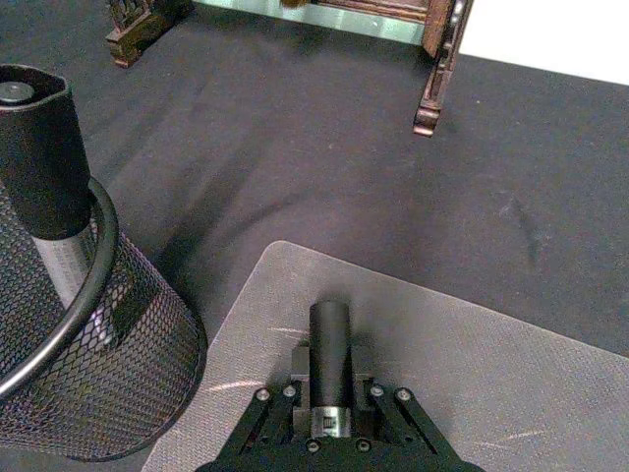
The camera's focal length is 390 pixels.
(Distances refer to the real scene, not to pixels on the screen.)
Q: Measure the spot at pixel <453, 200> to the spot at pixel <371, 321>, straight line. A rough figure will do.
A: 93 mm
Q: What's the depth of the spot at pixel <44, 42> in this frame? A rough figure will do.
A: 348 mm
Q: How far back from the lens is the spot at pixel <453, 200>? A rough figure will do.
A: 232 mm
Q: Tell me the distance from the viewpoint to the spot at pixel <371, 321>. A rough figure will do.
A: 193 mm
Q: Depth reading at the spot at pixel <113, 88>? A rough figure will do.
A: 309 mm
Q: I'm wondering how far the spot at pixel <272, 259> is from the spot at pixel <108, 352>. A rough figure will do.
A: 104 mm
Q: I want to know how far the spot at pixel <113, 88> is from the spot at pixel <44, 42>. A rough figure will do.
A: 107 mm
